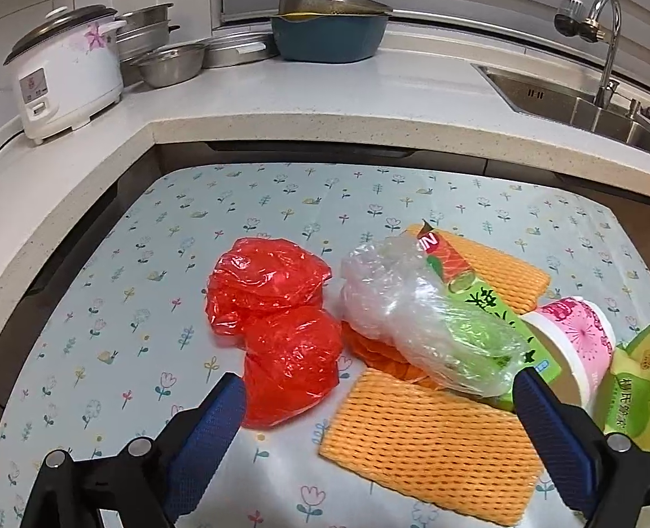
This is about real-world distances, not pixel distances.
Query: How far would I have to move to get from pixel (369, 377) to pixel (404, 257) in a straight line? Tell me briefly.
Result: The distance from pixel (369, 377) to pixel (404, 257) is 78 millimeters.
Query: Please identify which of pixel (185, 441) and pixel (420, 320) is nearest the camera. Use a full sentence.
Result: Of pixel (185, 441) and pixel (420, 320), nearest the camera position is pixel (185, 441).
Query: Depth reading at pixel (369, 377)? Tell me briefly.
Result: The depth of pixel (369, 377) is 209 millimeters.
